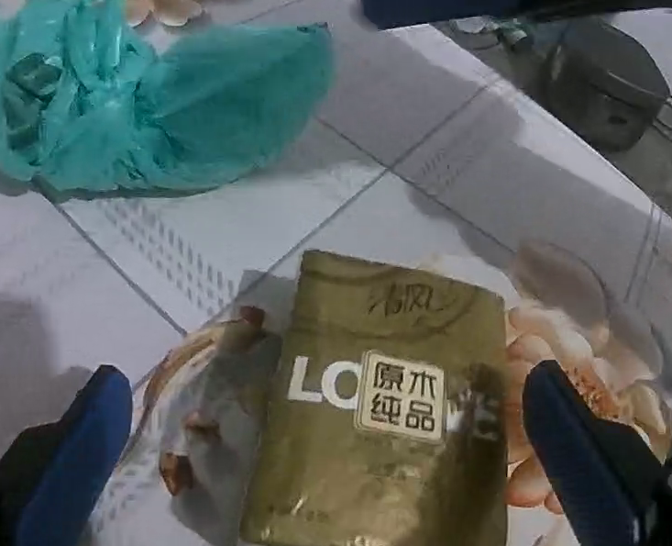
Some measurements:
Q: So how far away from us is point (522, 266) in this picture, in mm? Format: JSON
A: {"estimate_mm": 187}
Q: Say the depth of the gold tissue pack at (382, 421). Measure in mm. Format: JSON
A: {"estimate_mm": 110}
